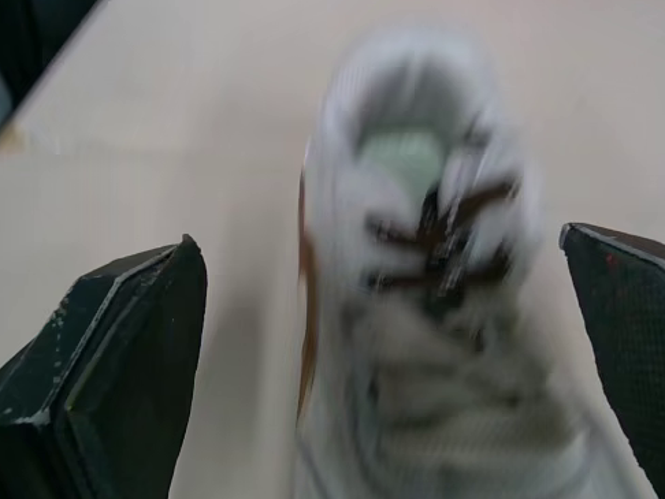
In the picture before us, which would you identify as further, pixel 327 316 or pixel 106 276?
pixel 327 316

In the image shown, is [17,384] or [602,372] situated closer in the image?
[17,384]

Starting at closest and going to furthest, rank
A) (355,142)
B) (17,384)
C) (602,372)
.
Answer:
(17,384) → (602,372) → (355,142)

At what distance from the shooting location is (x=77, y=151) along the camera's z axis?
16.7cm

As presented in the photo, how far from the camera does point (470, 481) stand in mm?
96

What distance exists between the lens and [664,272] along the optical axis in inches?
2.89

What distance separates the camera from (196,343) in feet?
0.301

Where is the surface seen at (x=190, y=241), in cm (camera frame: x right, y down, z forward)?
(-2.6, -0.2, 9.9)

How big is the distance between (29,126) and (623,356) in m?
0.182

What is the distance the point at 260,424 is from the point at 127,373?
0.060 m

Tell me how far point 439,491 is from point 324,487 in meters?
0.022

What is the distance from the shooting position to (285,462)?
11.6 centimetres

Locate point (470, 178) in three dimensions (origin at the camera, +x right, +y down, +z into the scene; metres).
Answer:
(0.028, -0.015, 0.110)

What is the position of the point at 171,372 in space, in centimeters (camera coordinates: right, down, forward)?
(-2.3, 1.8, 7.9)

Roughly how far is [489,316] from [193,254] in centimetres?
5.6

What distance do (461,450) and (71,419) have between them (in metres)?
0.068

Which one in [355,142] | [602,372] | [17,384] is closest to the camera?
[17,384]

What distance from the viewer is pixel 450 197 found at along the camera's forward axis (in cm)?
10.9

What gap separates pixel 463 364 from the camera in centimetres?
10.1

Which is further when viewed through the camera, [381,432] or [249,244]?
[249,244]

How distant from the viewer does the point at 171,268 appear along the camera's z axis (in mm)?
83

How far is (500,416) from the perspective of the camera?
0.335 feet

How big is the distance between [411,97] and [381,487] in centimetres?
8.6
